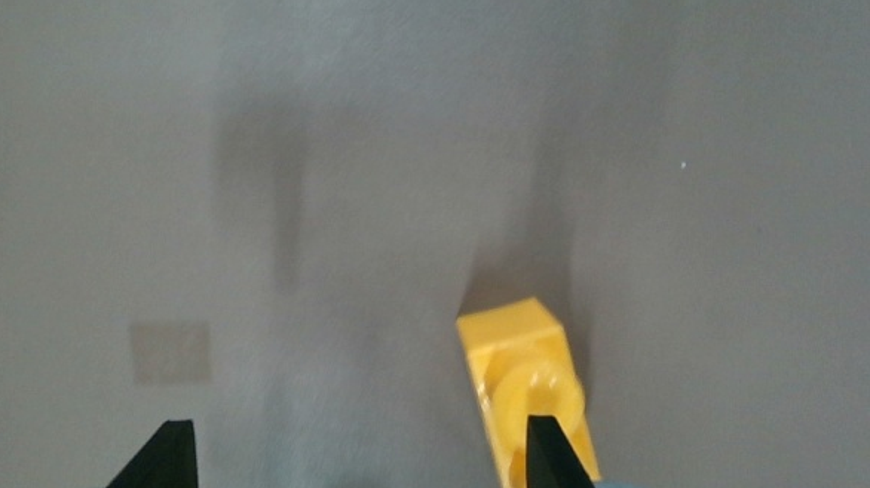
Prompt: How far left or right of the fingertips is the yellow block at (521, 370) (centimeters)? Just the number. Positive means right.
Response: +4.7

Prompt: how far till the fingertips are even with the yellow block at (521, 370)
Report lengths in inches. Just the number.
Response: 0.4

